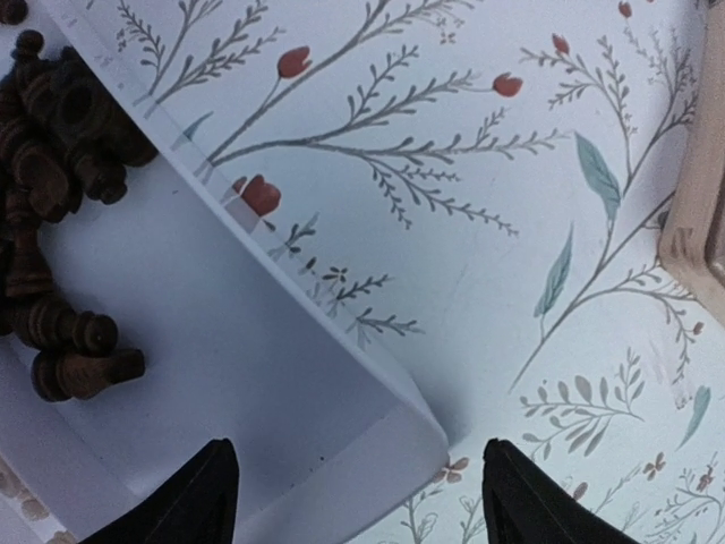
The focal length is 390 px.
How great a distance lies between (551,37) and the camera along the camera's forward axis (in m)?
0.098

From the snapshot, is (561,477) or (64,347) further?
(561,477)

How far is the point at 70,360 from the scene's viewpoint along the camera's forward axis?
0.274ft

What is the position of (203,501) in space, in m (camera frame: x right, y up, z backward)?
(-0.036, -0.054, -0.073)

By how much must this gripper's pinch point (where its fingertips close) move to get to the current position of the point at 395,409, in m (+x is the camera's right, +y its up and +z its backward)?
(0.010, 0.012, -0.009)

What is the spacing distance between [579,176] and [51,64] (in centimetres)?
17.2

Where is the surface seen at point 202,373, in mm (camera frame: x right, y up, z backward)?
(-45, -31, -101)

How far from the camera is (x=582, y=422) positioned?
0.105 metres

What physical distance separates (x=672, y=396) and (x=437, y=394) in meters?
0.097

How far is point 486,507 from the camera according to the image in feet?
0.295

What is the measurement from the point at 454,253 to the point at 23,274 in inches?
5.01

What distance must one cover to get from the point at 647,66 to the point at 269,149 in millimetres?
134

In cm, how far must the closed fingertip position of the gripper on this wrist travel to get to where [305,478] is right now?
2.3

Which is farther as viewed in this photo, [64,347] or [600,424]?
[600,424]

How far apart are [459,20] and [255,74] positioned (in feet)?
0.204

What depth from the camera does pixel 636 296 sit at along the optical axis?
0.104m

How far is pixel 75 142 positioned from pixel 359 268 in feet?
0.287

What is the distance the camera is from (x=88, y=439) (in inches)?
4.02

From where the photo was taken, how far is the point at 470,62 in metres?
0.098

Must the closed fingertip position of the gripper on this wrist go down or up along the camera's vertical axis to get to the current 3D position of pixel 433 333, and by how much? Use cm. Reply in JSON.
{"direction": "up", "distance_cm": 3.4}

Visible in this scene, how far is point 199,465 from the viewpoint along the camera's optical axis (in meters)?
0.077

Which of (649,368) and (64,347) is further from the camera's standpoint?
(649,368)

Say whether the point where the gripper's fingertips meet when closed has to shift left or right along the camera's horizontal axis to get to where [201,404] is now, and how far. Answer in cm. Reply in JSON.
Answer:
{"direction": "left", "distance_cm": 4.7}

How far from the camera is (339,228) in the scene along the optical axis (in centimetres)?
10.0

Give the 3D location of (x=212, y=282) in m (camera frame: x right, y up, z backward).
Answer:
(-0.040, -0.004, -0.100)
